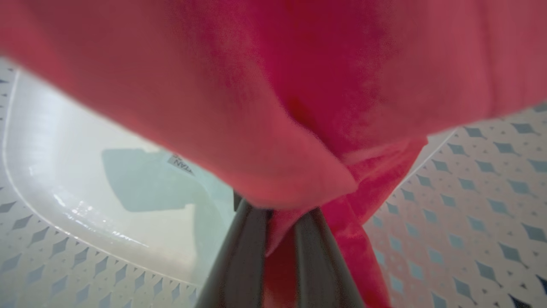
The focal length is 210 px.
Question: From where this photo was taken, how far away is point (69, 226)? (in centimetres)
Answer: Looks like 12.0 centimetres.

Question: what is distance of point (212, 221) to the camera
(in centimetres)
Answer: I'd estimate 15.1 centimetres.

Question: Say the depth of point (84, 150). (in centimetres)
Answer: About 11.7 centimetres.

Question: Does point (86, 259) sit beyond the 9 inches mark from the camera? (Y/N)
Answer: N

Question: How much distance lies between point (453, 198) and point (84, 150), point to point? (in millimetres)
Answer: Somewhere around 215 millimetres.

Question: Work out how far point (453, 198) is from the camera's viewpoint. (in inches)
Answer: Point (453, 198) sits about 4.6 inches away.

